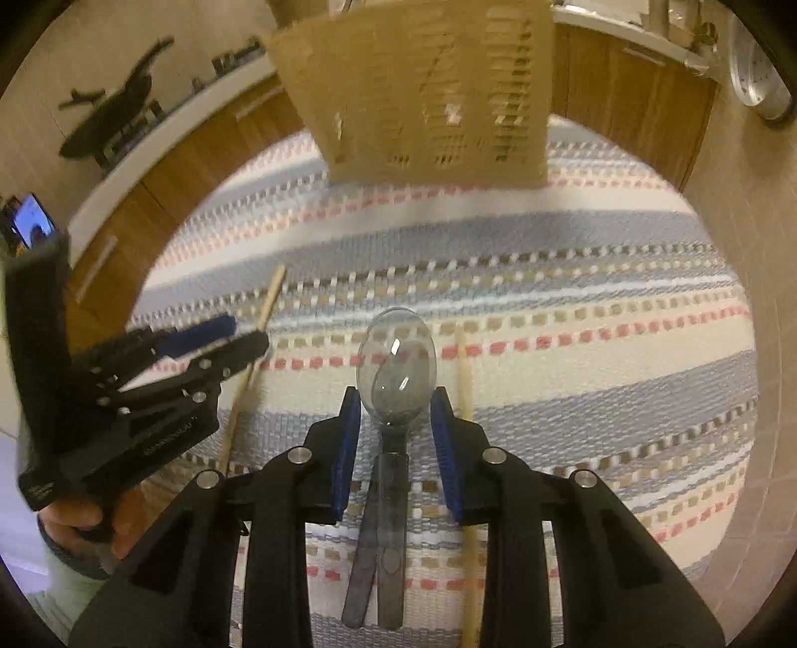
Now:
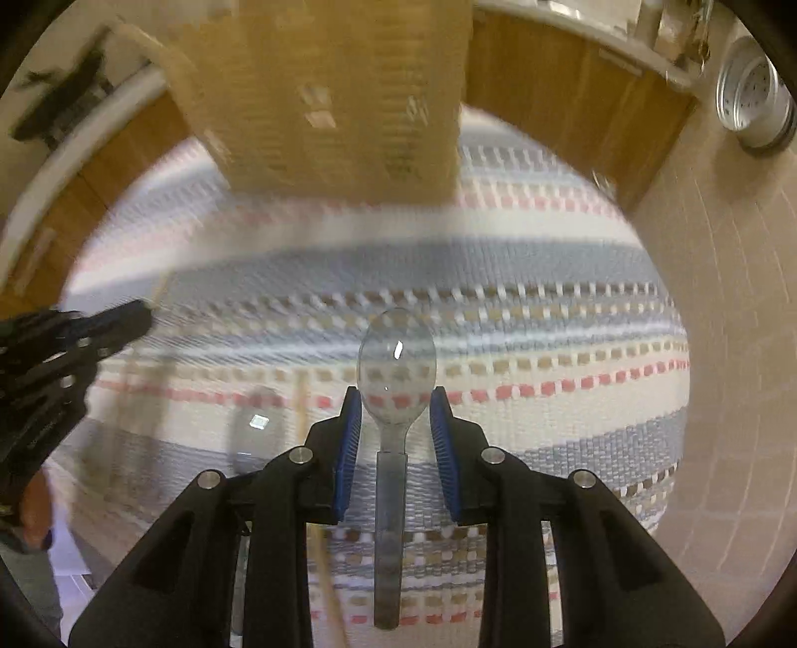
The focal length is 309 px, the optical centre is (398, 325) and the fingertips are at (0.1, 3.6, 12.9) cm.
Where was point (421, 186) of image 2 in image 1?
[521, 169]
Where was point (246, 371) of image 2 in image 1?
[342, 335]
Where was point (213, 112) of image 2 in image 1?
[329, 110]
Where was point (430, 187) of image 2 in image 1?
[528, 170]
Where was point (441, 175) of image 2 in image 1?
[538, 159]
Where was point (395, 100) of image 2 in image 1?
[502, 95]
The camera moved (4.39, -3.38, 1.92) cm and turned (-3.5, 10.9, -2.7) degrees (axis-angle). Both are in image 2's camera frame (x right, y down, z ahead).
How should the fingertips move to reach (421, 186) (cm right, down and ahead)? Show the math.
Same point in image 1: (521, 169)
Lens distortion: too large to triangulate
Depth ~ 17.6 cm
Right of the camera ~ 1.4 cm
Down from the camera ~ -8.6 cm
Offset = (right, down, depth) - fingertips = (1.4, -8.6, 17.6) - (0.1, 3.6, 12.9) = (1.3, -12.2, 4.7) cm
Between the fingers? no
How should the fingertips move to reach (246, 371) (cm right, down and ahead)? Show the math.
Same point in image 1: (342, 335)
Lens distortion: too large to triangulate
Depth ~ 15.8 cm
Right of the camera ~ -8.6 cm
Down from the camera ~ 2.6 cm
Offset = (right, down, depth) - fingertips = (-8.6, 2.6, 15.8) - (0.1, 3.6, 12.9) = (-8.7, -1.0, 2.9) cm
Between the fingers? no
